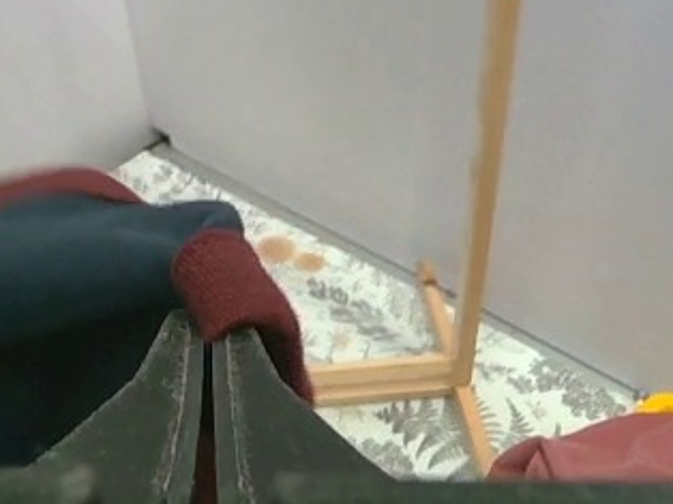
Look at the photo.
[request] Of point (11, 254) and point (549, 140), which is a longer way from the camera?
[reply] Point (549, 140)
[request] Of point (363, 28) and point (266, 241), which is a longer way from the camera?
[reply] Point (266, 241)
[request] Of point (577, 183) and point (153, 99), which is a longer way from the camera?
[reply] Point (153, 99)
[request] Point (442, 305) — depth in millimeters?
[reply] 776 millimeters
